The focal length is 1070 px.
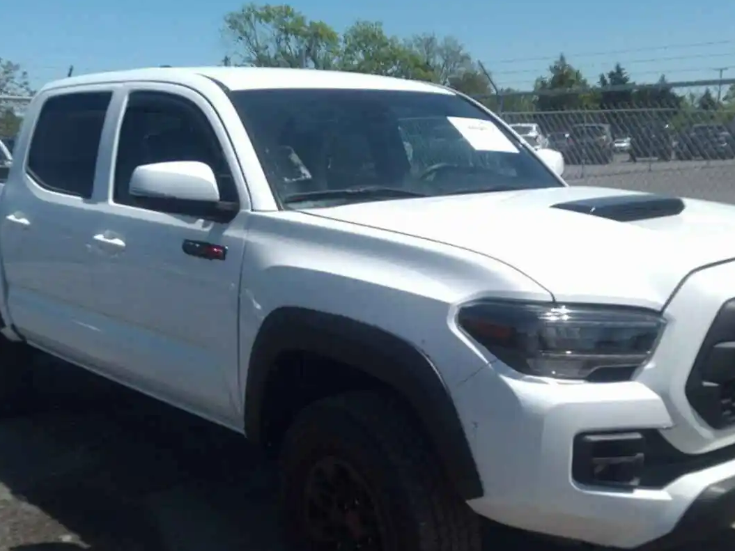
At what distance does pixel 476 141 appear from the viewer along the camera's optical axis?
491 centimetres

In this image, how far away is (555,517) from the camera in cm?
303

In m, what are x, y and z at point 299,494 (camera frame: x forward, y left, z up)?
(3.76, 0.24, -0.78)

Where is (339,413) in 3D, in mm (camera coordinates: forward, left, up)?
(3482, 91, -452)

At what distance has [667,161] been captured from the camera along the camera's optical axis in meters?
9.09

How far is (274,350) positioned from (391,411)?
0.56m

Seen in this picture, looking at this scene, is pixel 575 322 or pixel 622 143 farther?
pixel 622 143

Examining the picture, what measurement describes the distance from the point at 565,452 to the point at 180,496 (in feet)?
9.13

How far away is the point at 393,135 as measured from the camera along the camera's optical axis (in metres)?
4.72

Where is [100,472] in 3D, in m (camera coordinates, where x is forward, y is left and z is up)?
(5.56, 1.40, -1.03)

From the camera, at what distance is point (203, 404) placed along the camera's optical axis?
4.36 m

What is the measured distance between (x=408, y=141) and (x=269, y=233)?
3.57 feet

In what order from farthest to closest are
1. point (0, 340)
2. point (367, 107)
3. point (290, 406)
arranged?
point (0, 340) > point (367, 107) > point (290, 406)

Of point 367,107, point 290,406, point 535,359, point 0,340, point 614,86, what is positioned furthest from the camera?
point 614,86

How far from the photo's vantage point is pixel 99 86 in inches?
206

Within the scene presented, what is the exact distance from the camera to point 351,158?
176 inches

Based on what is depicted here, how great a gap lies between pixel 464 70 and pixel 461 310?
51.4ft

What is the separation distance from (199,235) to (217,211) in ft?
0.53

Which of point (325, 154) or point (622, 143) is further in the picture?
point (622, 143)

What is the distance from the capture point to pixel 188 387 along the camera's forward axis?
4.38 m

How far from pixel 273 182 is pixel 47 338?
1933 mm

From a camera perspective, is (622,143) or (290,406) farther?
(622,143)

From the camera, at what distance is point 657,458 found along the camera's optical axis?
121 inches
